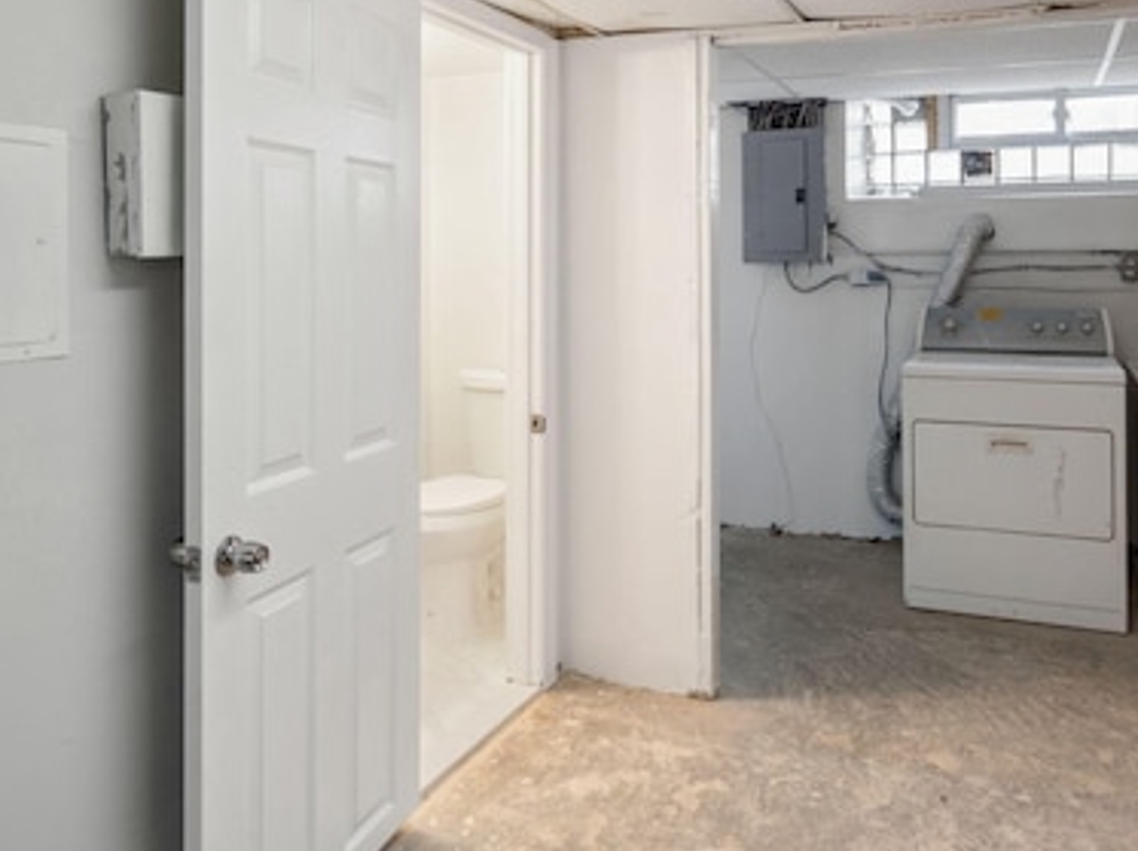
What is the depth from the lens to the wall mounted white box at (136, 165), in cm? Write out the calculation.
Edges: (142, 89), (142, 260)
Real size across the view ≈ 26.7 cm
Size in pixels = 260 − 89 = 171 px
Focal length ≈ 980 px
Depth = focal length × real size / size in pixels = 980 × 26.7 / 171 = 153.0 cm
